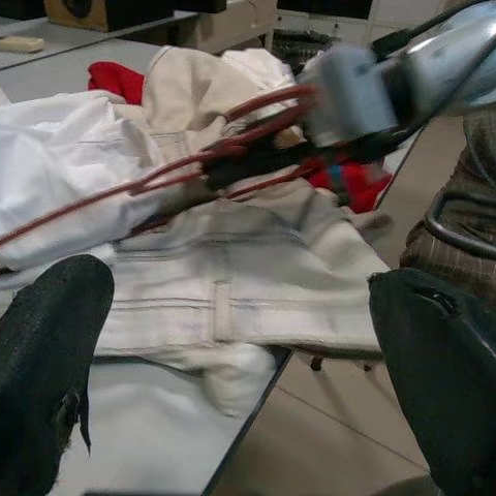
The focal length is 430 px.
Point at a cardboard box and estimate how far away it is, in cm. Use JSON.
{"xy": [118, 20], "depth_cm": 95.9}
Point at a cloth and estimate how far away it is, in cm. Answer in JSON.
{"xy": [109, 76], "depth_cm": 60.0}
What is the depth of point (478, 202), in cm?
80.4
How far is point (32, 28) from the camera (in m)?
0.958
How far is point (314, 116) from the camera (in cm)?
25.6
